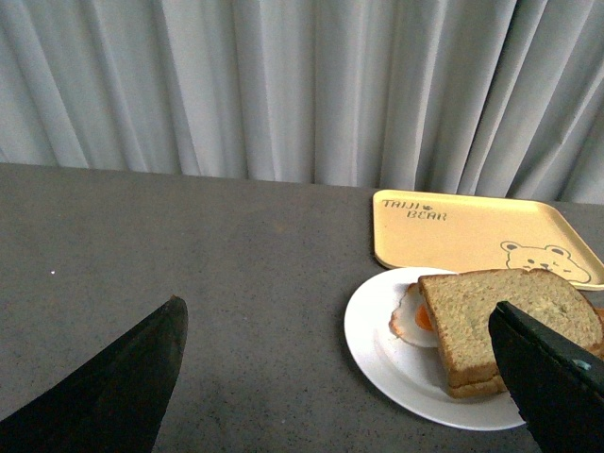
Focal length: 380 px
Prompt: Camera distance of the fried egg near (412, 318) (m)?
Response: Its depth is about 0.399 m.

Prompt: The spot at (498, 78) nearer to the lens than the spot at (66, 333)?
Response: No.

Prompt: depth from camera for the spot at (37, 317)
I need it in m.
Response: 0.426 m, roughly.

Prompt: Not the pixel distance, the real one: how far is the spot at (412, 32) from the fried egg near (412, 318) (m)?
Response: That's roughly 0.420 m.

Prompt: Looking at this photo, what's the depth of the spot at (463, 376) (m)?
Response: Somewhere near 0.316 m.

